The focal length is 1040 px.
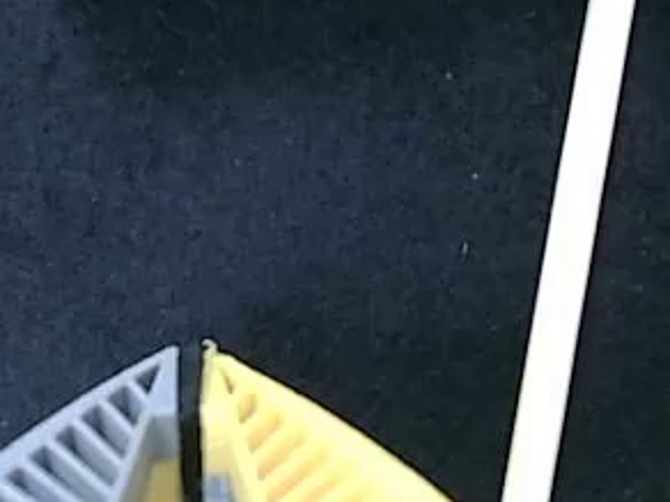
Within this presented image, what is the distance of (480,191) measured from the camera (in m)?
0.138

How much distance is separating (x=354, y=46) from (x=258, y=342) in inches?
1.61

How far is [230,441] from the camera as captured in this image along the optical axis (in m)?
0.105

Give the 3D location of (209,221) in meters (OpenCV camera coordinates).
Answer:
(-0.016, -0.004, 0.135)

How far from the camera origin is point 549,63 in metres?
0.139

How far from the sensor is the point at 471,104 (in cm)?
13.8

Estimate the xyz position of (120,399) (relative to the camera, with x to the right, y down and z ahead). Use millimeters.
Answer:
(-23, 16, 113)

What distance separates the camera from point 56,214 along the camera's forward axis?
0.436 feet

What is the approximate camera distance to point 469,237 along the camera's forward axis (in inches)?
5.40

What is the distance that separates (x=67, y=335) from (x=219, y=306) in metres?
0.020

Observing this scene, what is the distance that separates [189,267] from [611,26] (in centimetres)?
6.3

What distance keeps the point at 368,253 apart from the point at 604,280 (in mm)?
31

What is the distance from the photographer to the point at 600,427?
13.8cm

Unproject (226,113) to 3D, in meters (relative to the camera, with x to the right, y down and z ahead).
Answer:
(-0.014, -0.018, 0.135)

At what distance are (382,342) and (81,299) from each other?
39 millimetres

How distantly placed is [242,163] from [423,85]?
2.6 cm

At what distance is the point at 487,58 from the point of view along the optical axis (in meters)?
0.139

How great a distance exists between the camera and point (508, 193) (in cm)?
13.8
